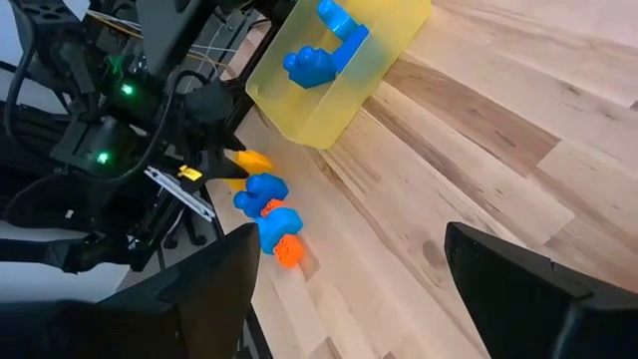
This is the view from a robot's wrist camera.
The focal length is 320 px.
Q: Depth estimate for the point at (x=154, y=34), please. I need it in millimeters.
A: 1030 mm
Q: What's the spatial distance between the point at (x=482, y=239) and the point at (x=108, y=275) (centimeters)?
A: 348.1 cm
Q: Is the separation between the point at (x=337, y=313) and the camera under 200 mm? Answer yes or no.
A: no
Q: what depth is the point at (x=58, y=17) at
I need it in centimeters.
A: 33.0 cm
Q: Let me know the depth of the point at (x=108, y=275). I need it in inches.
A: 111.8 in
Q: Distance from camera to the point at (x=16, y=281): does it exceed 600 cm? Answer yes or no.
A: no
